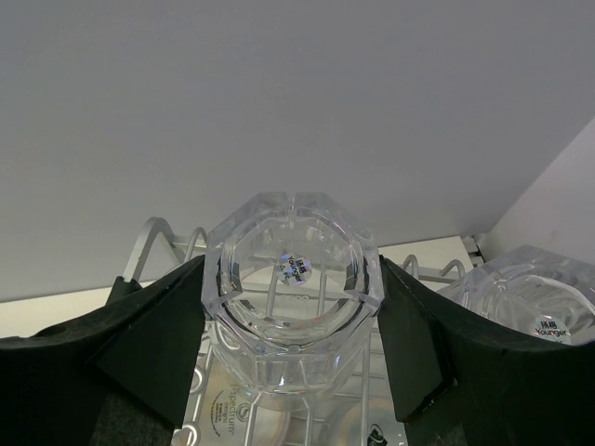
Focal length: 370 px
Of point (482, 343) and point (178, 360), the one sitting further away is point (178, 360).
The vector from point (40, 346) to point (339, 38) has a length of 229 mm.
Relative to point (40, 346), point (339, 38) is further back by 171 mm.
Point (482, 343) and point (16, 77) sit about 278 mm from each other.
Of point (263, 165) and point (158, 72), the one with the larger depth is point (263, 165).
The estimated distance from point (263, 165) to point (178, 360) is 228 mm.
The estimated depth of point (16, 77) from the camera is 218 mm.
